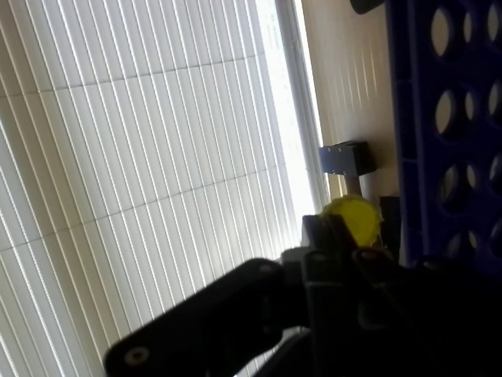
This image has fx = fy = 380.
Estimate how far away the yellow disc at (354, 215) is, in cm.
16.7
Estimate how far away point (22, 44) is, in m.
0.554
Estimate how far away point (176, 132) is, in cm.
65.5
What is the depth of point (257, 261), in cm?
12.0
